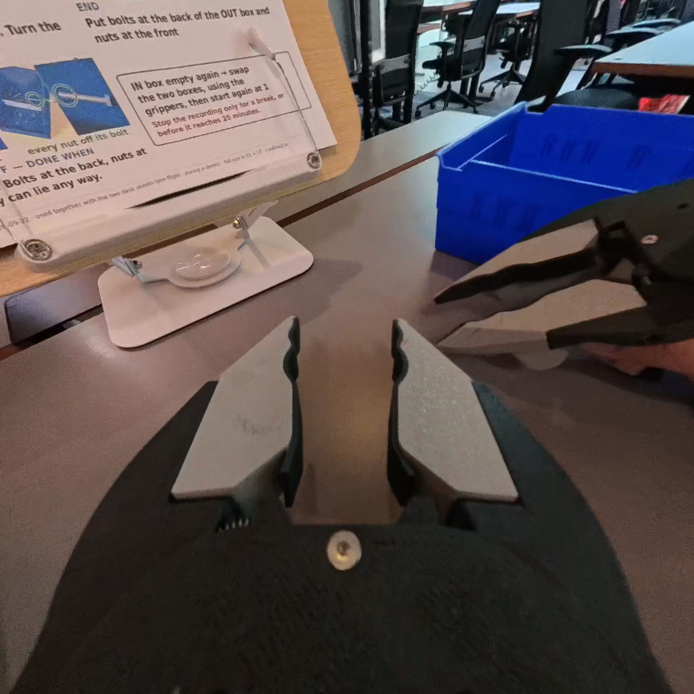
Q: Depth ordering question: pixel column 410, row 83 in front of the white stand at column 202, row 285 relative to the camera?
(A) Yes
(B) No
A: (B) No
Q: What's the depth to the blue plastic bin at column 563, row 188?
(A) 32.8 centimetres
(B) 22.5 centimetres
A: (B) 22.5 centimetres
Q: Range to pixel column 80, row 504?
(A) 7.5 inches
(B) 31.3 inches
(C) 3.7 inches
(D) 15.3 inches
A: (A) 7.5 inches
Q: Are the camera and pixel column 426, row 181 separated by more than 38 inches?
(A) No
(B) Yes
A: (A) No
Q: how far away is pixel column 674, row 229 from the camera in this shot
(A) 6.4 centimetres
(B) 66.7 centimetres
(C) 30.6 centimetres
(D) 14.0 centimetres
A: (D) 14.0 centimetres
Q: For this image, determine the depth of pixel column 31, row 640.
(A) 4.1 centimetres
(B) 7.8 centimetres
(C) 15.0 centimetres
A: (C) 15.0 centimetres
